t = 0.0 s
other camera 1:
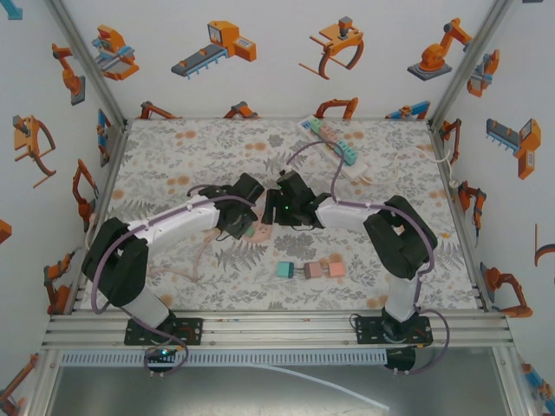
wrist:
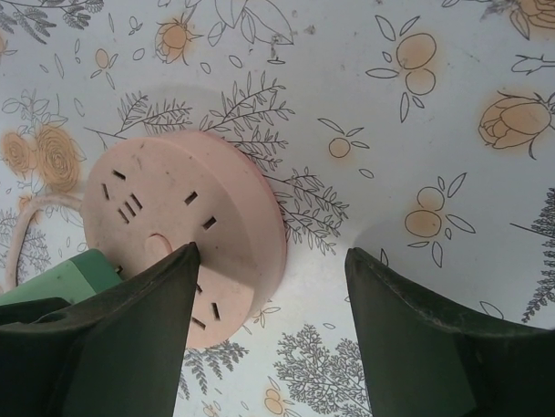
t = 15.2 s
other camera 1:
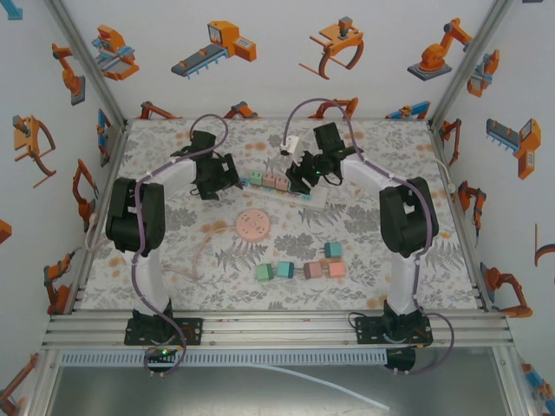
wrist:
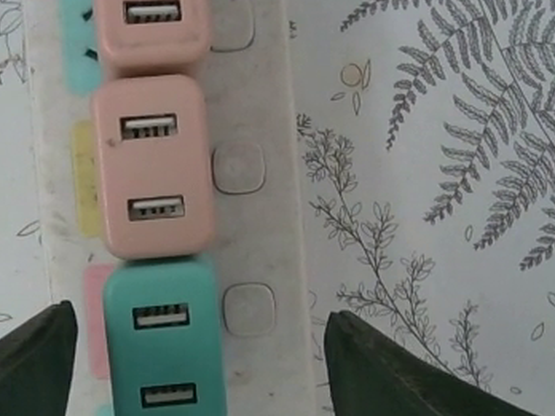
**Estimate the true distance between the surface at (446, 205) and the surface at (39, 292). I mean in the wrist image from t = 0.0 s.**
16.3 centimetres

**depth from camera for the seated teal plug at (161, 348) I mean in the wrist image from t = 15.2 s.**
13.6 centimetres

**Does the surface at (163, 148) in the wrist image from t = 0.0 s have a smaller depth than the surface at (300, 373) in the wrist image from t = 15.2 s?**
Yes

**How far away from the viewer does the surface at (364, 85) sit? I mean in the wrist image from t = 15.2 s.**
22.1 centimetres

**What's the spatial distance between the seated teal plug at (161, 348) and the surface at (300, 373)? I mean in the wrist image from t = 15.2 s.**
6.3 centimetres

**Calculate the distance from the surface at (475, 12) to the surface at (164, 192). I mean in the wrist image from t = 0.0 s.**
12.8 centimetres

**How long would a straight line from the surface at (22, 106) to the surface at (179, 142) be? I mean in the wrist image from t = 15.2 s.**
9.5 centimetres

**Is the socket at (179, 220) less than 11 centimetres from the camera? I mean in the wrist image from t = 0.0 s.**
No

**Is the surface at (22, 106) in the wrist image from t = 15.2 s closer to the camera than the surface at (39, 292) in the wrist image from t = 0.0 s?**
No

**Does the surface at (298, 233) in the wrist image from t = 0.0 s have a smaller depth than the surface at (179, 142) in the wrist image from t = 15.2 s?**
No

